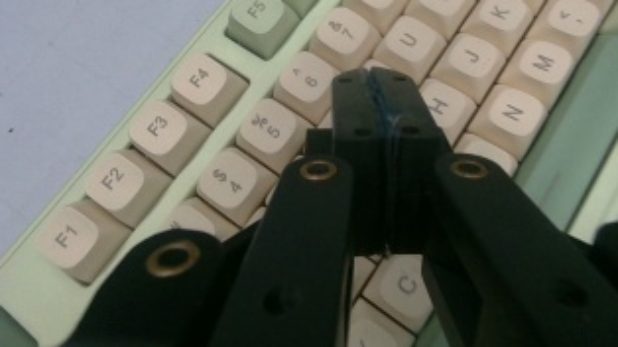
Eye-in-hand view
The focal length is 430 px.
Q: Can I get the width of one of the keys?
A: ~0.6 in.
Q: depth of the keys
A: ~5.1 in.
